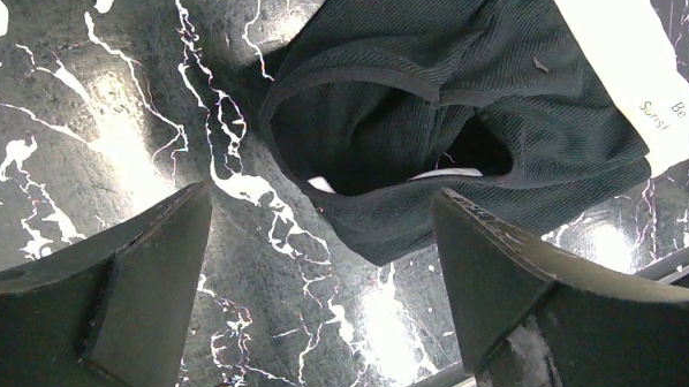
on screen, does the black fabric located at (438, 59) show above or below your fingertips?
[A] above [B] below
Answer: A
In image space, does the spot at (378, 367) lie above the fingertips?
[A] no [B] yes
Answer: A
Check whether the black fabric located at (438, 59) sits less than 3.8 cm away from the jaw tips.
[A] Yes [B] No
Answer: B
